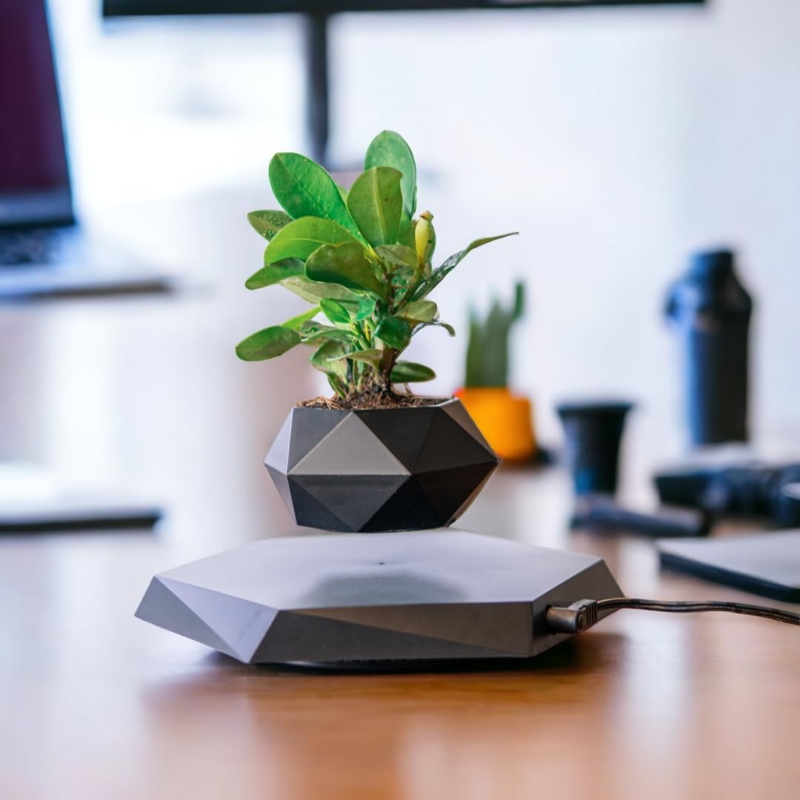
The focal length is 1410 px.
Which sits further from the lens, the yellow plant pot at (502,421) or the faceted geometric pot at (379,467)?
the yellow plant pot
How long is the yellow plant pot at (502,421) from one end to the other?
about 7.0 centimetres
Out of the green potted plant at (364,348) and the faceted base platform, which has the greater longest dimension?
the faceted base platform
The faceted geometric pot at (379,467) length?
about 9.0 centimetres
